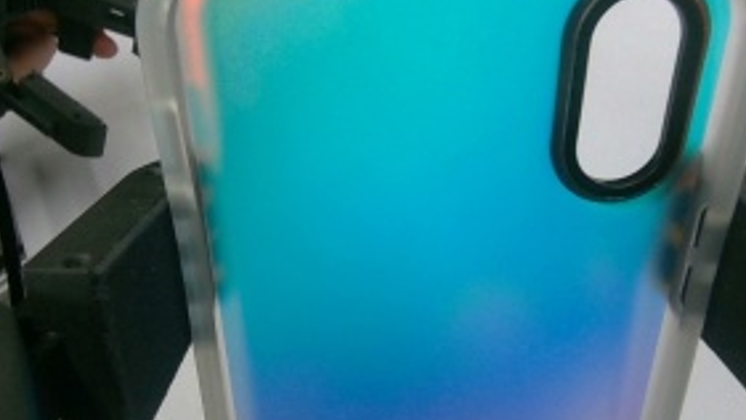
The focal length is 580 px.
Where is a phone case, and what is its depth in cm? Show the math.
Location: (431, 237)
Opposite edges: (173, 219), (731, 219)
Size in pixels = 731 − 173 = 558 px
True size ≈ 8.0 cm
Distance = focal length × true size / size in pixels = 580 × 8.0 / 558 = 8.3 cm
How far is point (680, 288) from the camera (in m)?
0.087
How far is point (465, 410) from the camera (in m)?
0.100
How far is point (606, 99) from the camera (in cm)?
29.7
